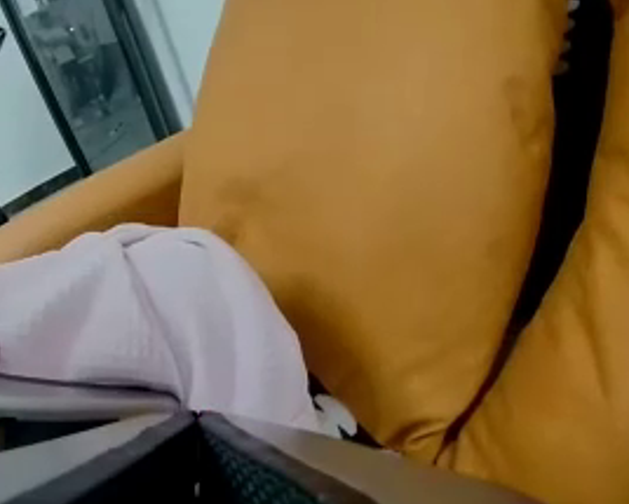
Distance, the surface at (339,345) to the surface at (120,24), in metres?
1.122 m.
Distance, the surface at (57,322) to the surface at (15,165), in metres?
2.330 m.
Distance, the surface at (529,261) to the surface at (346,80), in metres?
0.156 m.
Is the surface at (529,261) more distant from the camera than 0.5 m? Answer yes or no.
No.
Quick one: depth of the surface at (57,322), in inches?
4.2 in.
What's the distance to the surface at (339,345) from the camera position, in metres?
0.238 m.
